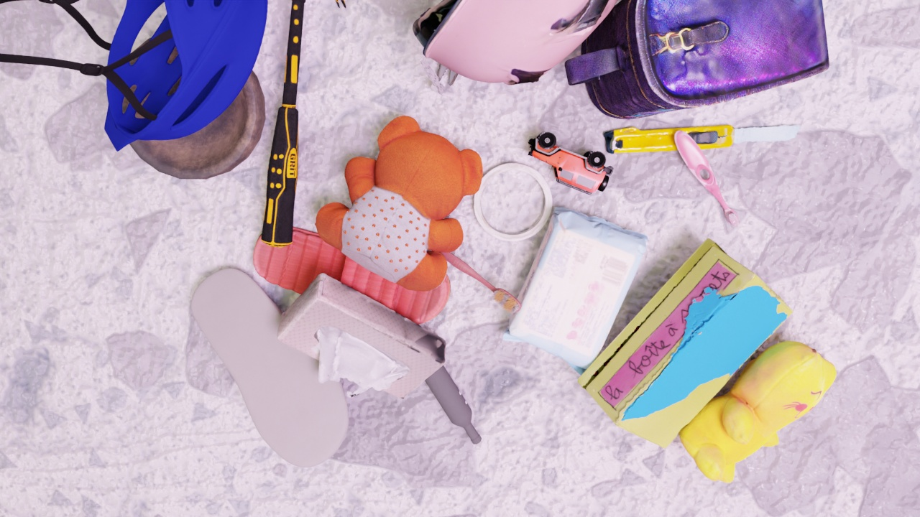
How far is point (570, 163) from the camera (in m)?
0.726
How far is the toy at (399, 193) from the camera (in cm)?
74.3
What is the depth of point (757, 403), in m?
0.732
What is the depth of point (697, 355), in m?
0.704
